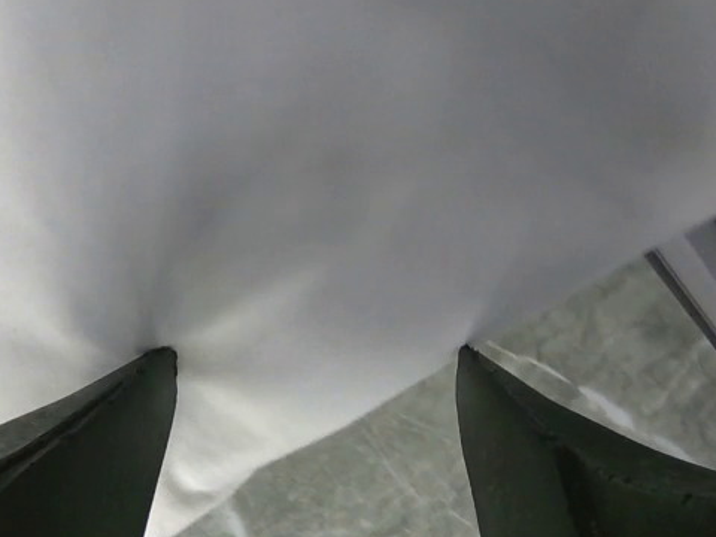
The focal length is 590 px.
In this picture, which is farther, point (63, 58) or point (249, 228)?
point (249, 228)

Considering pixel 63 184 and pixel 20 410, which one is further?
pixel 20 410

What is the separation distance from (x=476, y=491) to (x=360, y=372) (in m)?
0.05

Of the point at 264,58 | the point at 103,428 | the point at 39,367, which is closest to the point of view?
the point at 103,428

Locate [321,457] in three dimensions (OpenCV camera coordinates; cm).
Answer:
(-1.2, 6.2, 18.9)

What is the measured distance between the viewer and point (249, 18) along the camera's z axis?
0.12 meters

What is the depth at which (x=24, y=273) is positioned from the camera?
139mm

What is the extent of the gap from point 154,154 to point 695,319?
0.561 ft

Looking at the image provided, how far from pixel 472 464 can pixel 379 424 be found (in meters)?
0.06

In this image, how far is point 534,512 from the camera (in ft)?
0.29

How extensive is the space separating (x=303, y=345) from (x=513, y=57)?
3.43 inches

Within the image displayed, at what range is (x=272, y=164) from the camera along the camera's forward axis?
0.448 ft

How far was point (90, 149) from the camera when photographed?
0.13 metres

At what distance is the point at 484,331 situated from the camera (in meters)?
0.17

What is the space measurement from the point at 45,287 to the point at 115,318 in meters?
0.02

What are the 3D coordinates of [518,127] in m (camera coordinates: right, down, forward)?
(0.038, -0.033, 0.142)

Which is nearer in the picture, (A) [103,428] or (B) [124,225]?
(A) [103,428]

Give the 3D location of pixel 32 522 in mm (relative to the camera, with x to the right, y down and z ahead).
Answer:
(-45, 35, 77)

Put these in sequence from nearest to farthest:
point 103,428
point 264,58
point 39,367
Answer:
point 103,428 → point 264,58 → point 39,367

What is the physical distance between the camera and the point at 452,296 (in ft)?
0.53

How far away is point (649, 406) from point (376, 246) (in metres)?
0.12

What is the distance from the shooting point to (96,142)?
129 mm

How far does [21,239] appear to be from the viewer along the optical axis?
13.6cm
